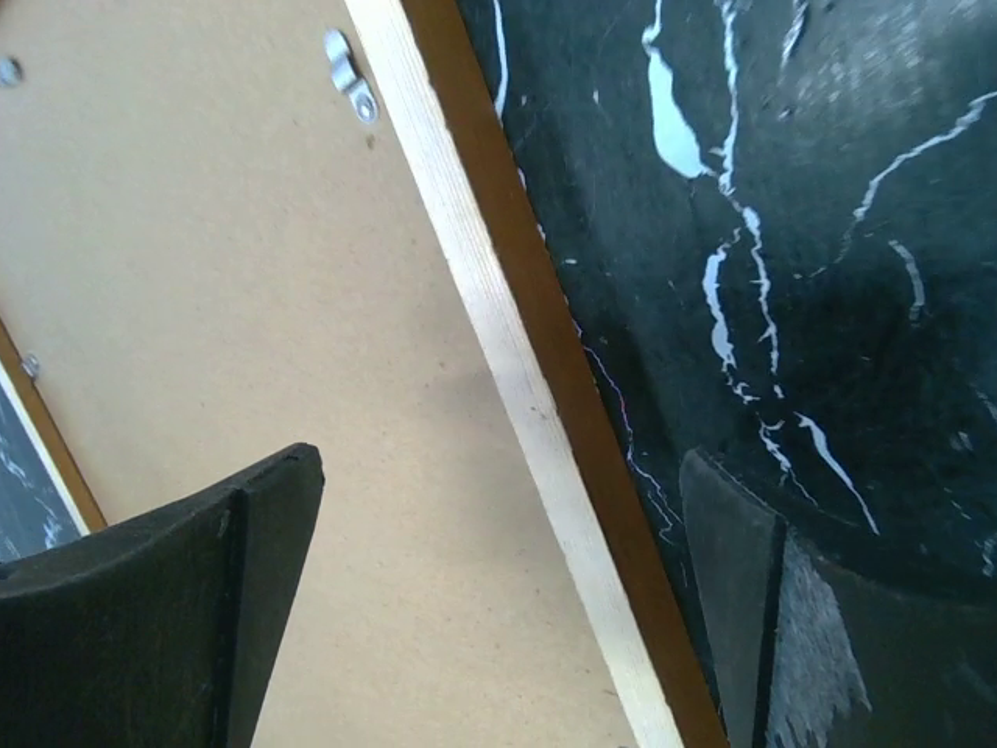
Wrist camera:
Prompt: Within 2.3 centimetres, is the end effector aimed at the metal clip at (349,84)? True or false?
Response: False

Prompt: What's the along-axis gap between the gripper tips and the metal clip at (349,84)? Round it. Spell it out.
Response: Nine centimetres

